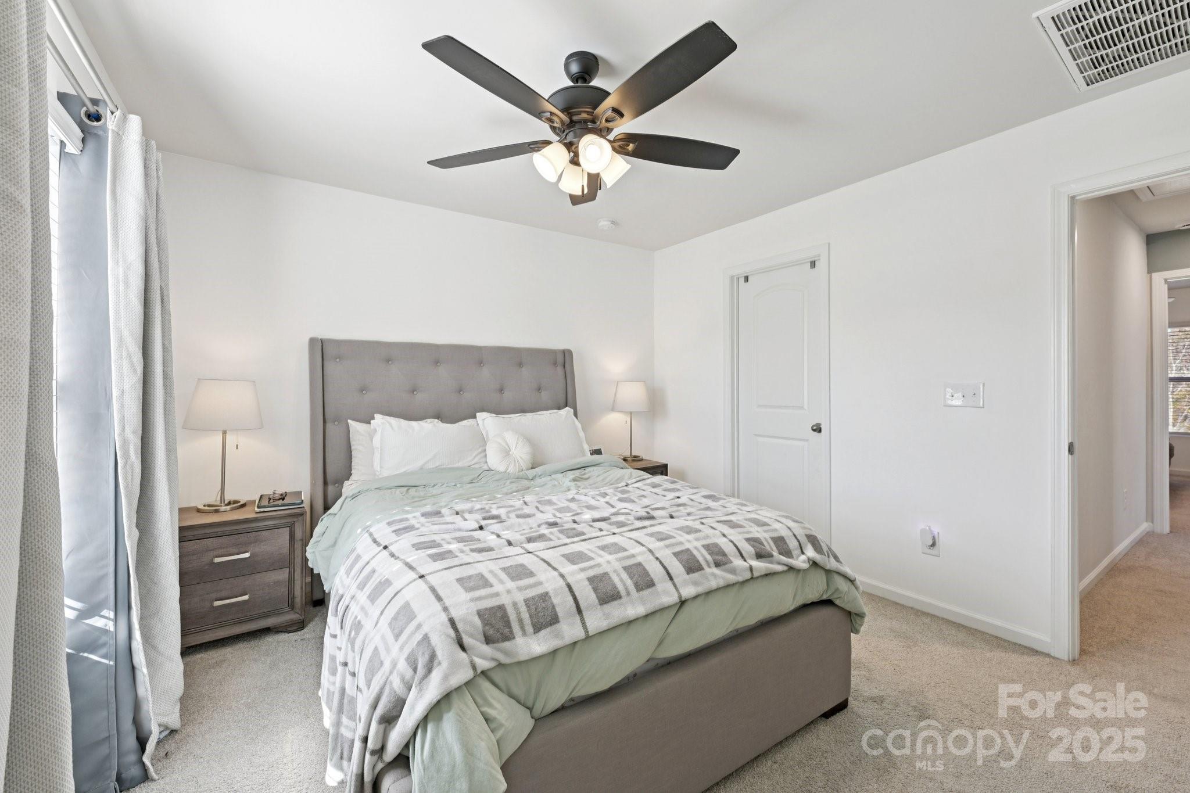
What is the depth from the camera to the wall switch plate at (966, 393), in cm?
234.3
